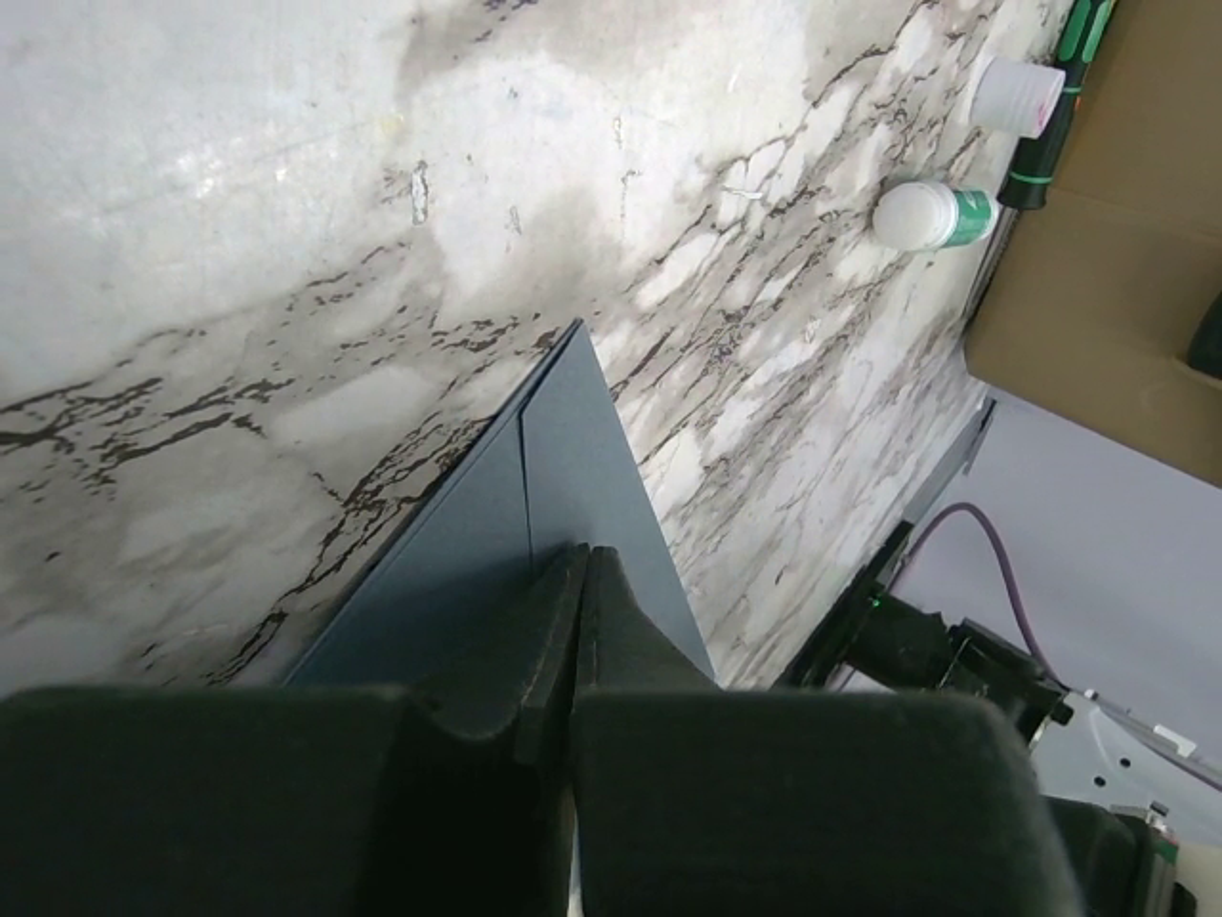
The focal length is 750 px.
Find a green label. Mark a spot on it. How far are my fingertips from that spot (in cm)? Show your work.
Where the fingertips would meet: pixel (583, 562), depth ≈ 14.9 cm
Green label: pixel (974, 220), depth ≈ 22.4 cm
Ahead = object depth - fingertip depth = 22.4 - 14.9 = 7.5 cm
Right of the fingertips ≈ 11.5 cm
Down from the fingertips ≈ -9.3 cm
Straight-line distance = sqrt(ahead^2 + right^2 + down^2) = sqrt(7.5^2 + 11.5^2 + (-9.3)^2) = 16.6 cm
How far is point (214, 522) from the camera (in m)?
0.080
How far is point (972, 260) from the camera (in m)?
0.353
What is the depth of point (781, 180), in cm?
15.2
